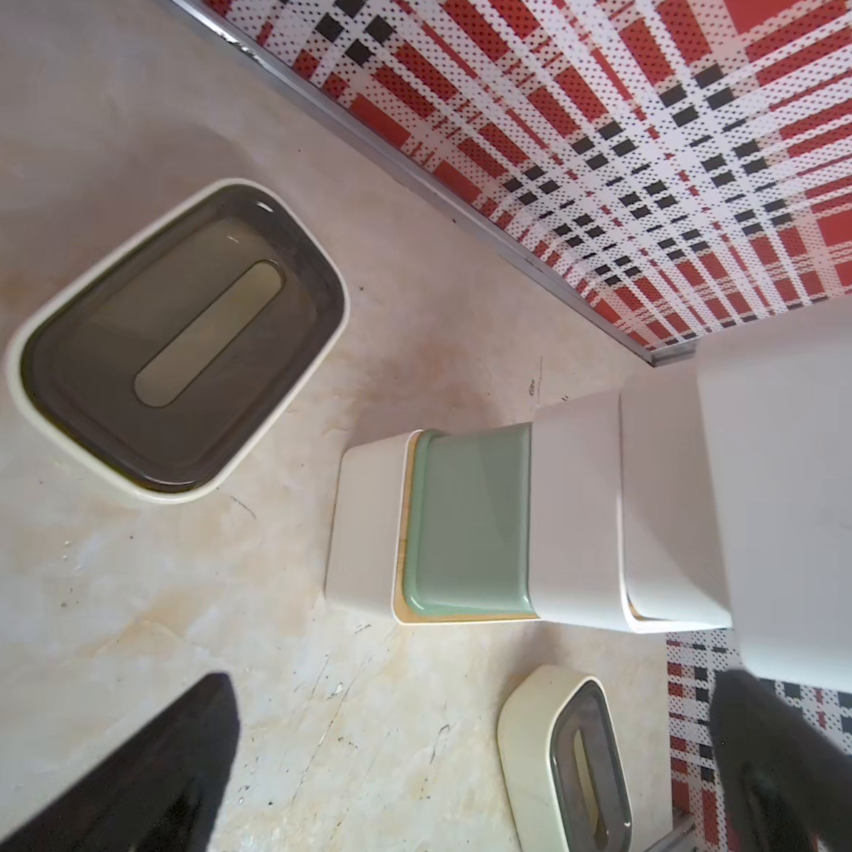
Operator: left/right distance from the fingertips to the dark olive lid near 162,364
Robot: left 17.7 cm
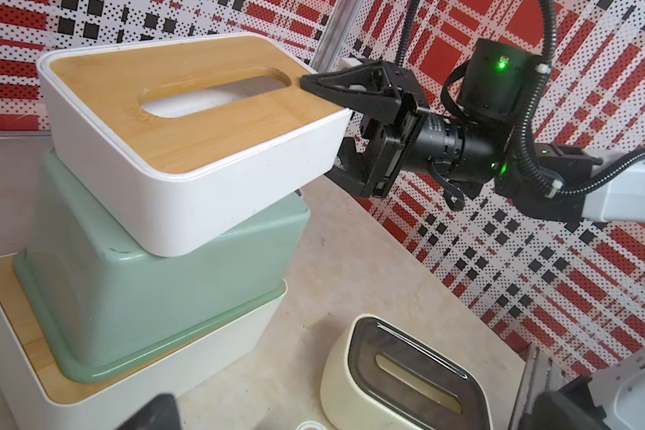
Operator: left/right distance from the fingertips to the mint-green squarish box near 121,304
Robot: left 14.0 cm
